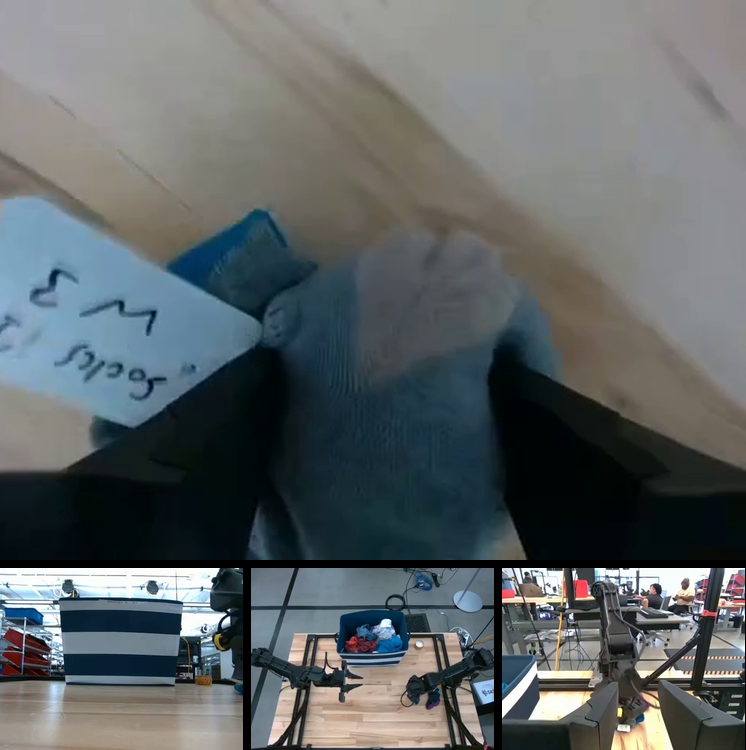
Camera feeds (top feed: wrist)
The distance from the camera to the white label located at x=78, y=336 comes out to 8.3 cm.
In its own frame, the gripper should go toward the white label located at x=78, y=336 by 5.2 cm to the left and 1.8 cm up.
